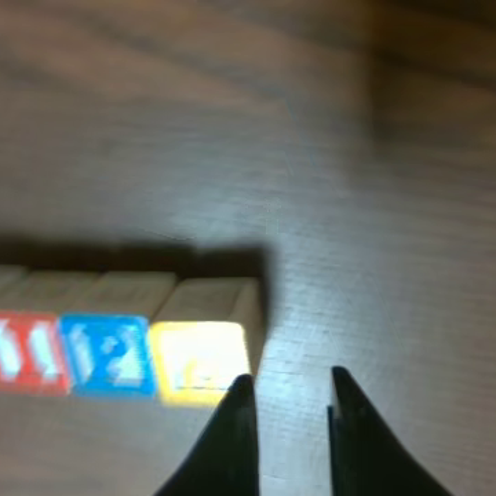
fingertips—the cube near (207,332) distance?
approx. 0.048 m

